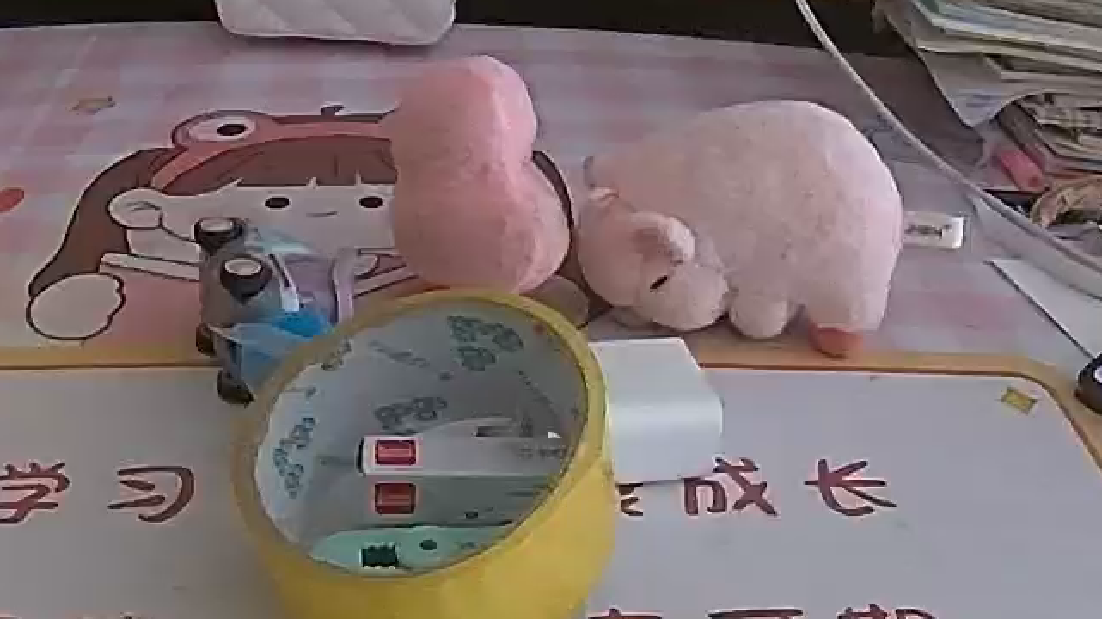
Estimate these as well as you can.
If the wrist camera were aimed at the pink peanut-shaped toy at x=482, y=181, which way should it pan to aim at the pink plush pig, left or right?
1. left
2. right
2.
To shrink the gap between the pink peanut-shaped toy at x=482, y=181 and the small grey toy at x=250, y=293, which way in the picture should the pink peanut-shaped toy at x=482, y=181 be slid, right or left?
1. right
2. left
2.
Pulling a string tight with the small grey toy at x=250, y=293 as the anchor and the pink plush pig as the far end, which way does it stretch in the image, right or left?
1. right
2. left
1.
